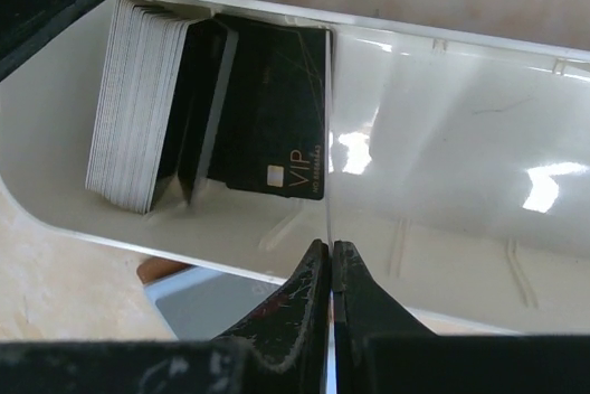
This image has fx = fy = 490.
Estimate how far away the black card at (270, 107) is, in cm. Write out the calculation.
Physical size ~ 5.0 cm
Edges: (224, 105), (325, 110)
Size in pixels = sqrt((325 - 224)**2 + (110 - 105)**2) = 101 px
Depth = focal length * physical size / size in pixels = 490 * 5.0 / 101 = 24.3 cm
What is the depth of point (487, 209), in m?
0.240
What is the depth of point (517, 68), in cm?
22.0
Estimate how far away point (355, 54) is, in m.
0.230
